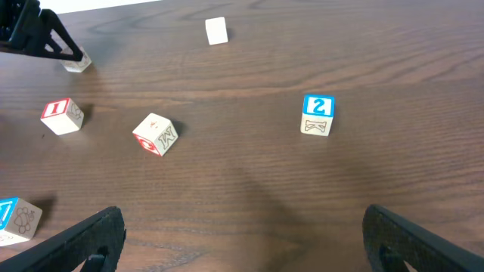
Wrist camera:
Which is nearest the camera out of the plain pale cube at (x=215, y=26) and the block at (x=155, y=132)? It's the block.
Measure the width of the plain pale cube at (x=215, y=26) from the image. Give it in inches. My estimate is 1.2 inches.
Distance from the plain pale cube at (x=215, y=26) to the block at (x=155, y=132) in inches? Roughly 8.7 inches in a straight line.
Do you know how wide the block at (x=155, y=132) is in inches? 1.6 inches or so.
